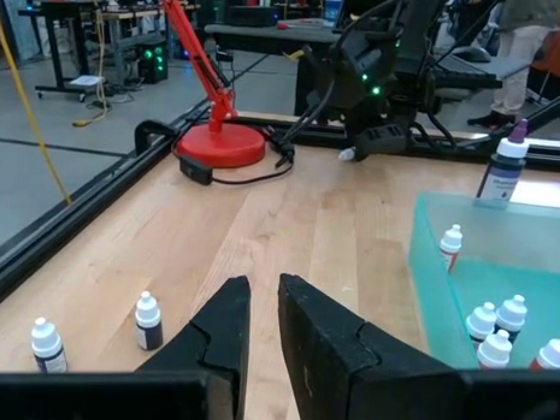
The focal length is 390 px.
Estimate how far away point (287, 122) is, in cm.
72.8
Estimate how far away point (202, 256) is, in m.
0.398
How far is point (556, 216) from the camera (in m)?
0.361
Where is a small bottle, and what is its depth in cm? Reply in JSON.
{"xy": [146, 309], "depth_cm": 28.3}
